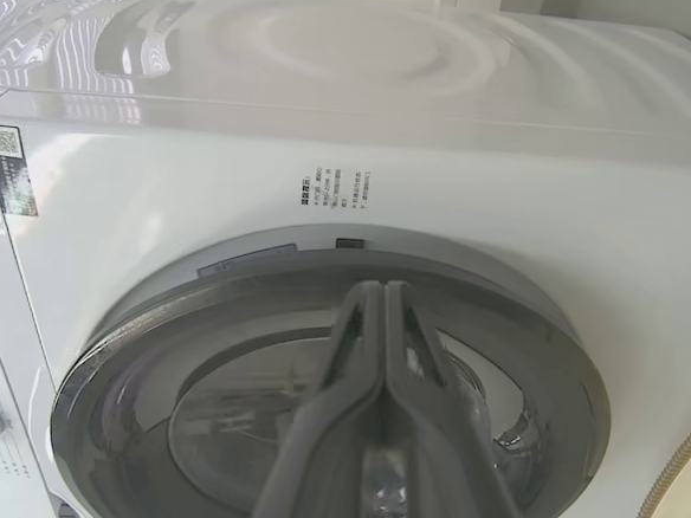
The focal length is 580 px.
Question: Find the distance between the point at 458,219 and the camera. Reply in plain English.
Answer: I'd say 40.3 cm.

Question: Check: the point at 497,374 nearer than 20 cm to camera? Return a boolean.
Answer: False

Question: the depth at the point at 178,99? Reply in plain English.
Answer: It's 39.7 cm away.

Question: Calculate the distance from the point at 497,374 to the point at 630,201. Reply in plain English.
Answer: I get 16.6 cm.

